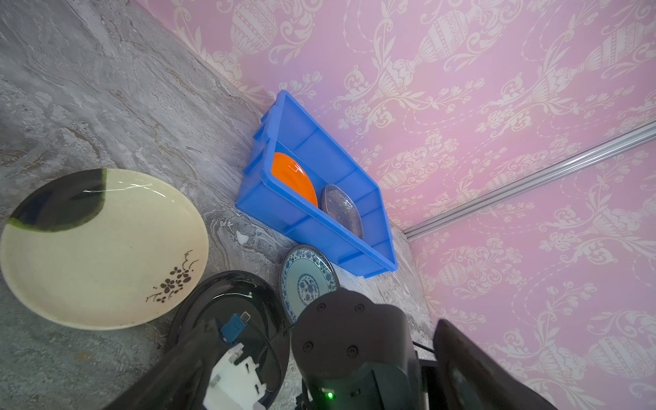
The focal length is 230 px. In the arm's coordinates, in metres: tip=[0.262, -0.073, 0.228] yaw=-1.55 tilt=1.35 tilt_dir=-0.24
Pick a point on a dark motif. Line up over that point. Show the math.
Dark motif: pixel (68, 202)
Going straight down, the gripper lands at: (136, 386)
Error right in the image ~ -0.118 m
Error up in the image ~ 0.115 m
Image right, in the arm's axes = (cos(yaw), sin(yaw)) = (cos(-1.55), sin(-1.55)) = (0.021, -1.000)
Image up, in the arm's axes = (-sin(yaw), cos(yaw)) = (1.000, 0.021)
Move = error right * image right + error up * image up = -0.118 * (0.021, -1.000) + 0.115 * (1.000, 0.021) = (0.113, 0.120) m
Goal = tip + move = (0.262, -0.073) + (0.113, 0.120) = (0.375, 0.047) m
Distance to move = sqrt(0.113**2 + 0.120**2) = 0.165 m
Lined up before moving (within 0.02 m)? 0.165 >= 0.02, so no
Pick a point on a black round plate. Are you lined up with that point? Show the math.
Black round plate: pixel (227, 294)
Going straight down, the gripper lands at: (136, 386)
Error right in the image ~ 0.051 m
Error up in the image ~ 0.089 m
Image right, in the arm's axes = (cos(yaw), sin(yaw)) = (cos(-1.55), sin(-1.55)) = (0.021, -1.000)
Image up, in the arm's axes = (-sin(yaw), cos(yaw)) = (1.000, 0.021)
Move = error right * image right + error up * image up = 0.051 * (0.021, -1.000) + 0.089 * (1.000, 0.021) = (0.090, -0.049) m
Goal = tip + move = (0.262, -0.073) + (0.090, -0.049) = (0.352, -0.122) m
Distance to move = sqrt(0.090**2 + (-0.049)**2) = 0.102 m
Lined up (within 0.02 m)? 0.102 >= 0.02, so no
